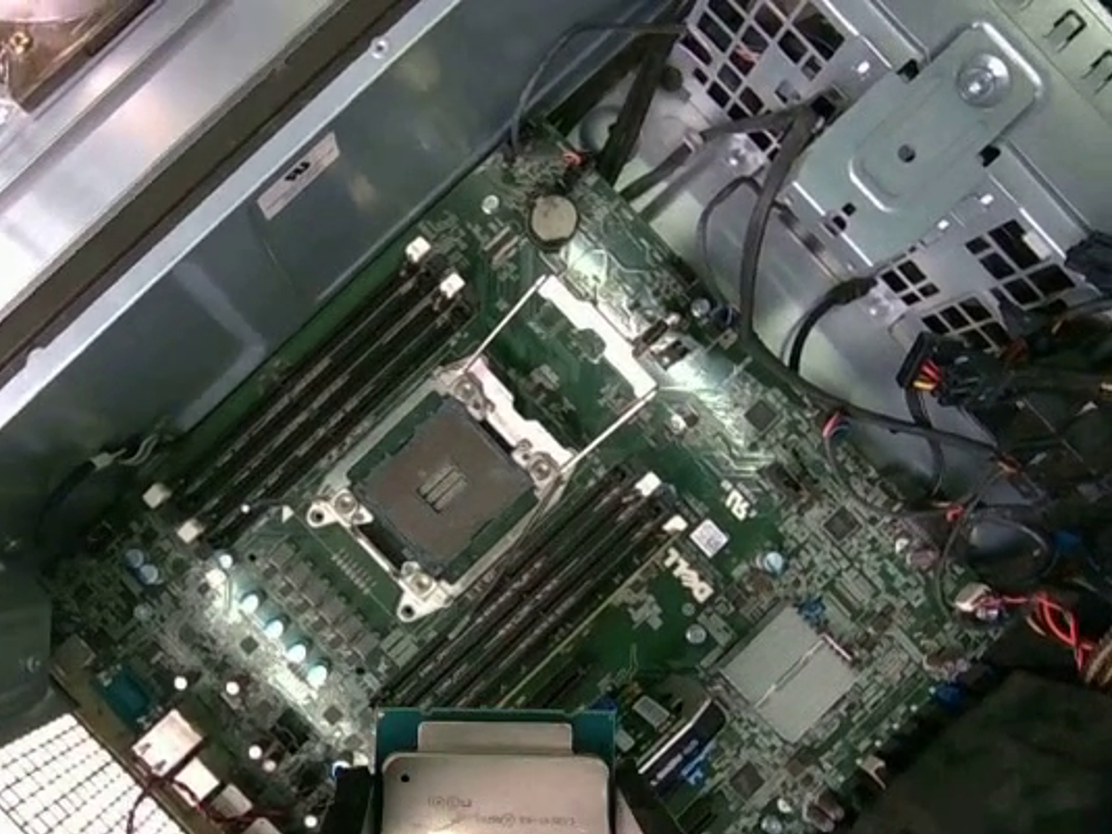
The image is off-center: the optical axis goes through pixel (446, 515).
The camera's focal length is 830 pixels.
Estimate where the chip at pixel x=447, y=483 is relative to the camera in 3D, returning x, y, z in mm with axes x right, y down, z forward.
(0, -13, 349)
